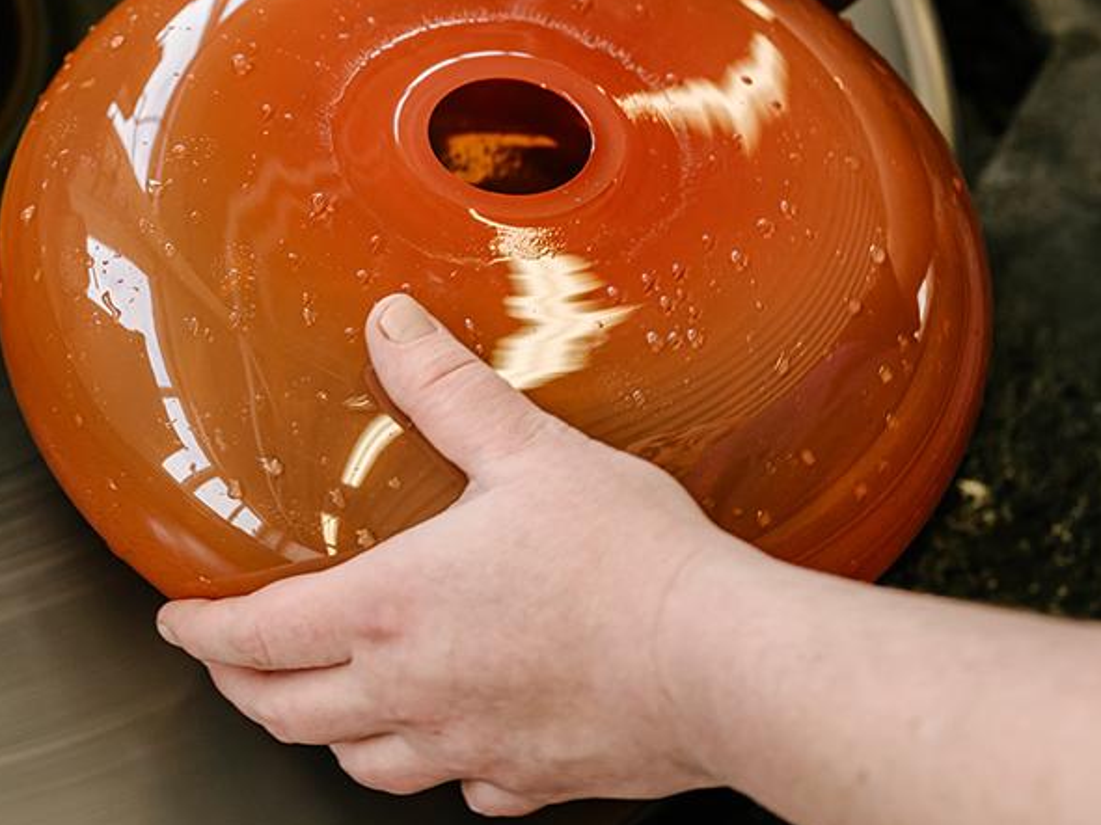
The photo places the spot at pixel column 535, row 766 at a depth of 24.8 inches.
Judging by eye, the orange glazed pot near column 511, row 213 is 25.3 inches from the camera.
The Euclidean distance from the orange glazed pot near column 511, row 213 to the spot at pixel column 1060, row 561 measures 15.7 inches.
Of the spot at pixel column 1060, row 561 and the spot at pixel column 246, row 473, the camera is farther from the spot at pixel column 1060, row 561.
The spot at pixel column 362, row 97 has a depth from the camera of 26.0 inches.
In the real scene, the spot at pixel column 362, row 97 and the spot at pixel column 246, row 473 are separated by 4.1 inches, point to point.
